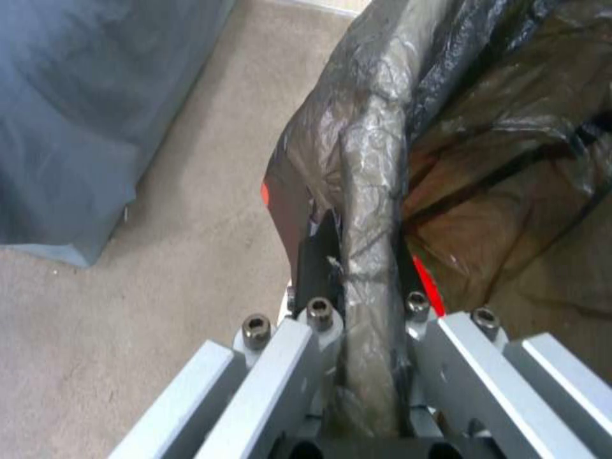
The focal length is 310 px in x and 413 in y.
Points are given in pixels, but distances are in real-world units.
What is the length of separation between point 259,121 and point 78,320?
466mm

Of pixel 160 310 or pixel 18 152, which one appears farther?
pixel 160 310

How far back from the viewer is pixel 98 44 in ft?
1.369

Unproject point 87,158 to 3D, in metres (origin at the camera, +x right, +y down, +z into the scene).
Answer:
(-0.279, -0.071, 0.397)

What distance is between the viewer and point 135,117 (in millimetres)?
508

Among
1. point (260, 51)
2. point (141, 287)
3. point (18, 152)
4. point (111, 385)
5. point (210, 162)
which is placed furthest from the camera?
point (260, 51)

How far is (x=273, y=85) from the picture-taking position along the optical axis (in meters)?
0.796

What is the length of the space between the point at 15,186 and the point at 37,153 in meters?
0.039

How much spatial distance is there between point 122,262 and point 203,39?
416 mm

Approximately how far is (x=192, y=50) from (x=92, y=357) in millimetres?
476

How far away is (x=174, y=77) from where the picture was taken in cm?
60.5

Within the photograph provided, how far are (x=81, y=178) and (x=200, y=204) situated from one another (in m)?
0.243

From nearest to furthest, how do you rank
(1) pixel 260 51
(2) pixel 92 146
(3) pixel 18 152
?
(3) pixel 18 152
(2) pixel 92 146
(1) pixel 260 51

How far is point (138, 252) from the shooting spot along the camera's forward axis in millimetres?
575

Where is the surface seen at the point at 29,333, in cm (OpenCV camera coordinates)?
(-44.8, 12.4, 50.1)

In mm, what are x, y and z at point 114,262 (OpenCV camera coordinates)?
(-347, 41, 563)

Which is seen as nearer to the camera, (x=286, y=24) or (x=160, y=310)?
(x=160, y=310)

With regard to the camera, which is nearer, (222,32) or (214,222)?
(214,222)

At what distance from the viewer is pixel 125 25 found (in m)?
0.457

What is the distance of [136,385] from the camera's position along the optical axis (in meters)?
0.476

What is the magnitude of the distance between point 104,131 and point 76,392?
29.8 centimetres

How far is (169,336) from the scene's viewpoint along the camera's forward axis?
51.1cm

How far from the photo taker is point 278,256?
0.583 meters
